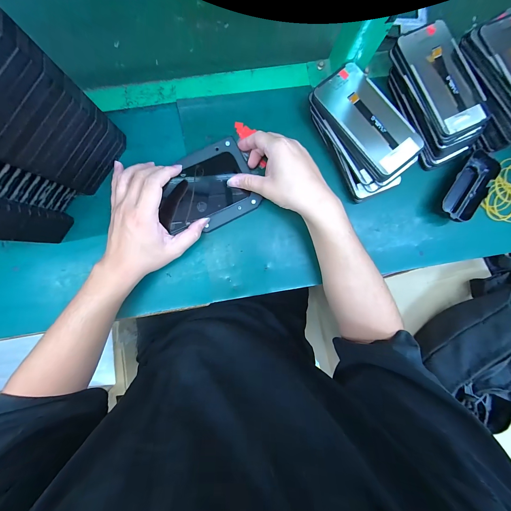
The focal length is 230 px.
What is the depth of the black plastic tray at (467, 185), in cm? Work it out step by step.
Opposite edges: (491, 156), (450, 218)
Physical span: about 11.4 cm
Span in pixels = sqrt((491 - 450)^2 + (218 - 156)^2) = 74 px
Distance = focal length * physical span / span in pixels = 230 * 11.4 / 74 = 35.4 cm
